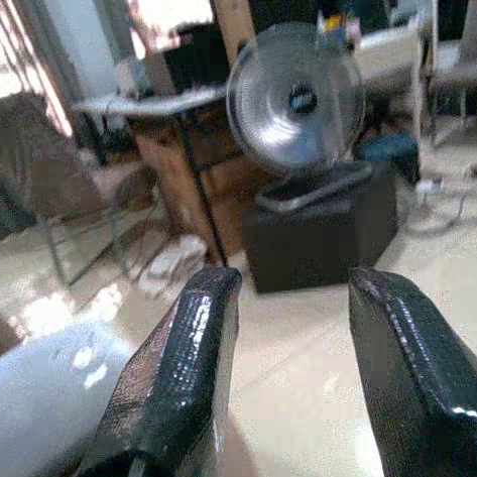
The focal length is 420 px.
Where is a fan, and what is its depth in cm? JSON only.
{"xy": [294, 91], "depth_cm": 120.6}
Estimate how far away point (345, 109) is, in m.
1.247
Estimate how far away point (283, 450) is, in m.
0.917
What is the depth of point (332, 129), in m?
1.251
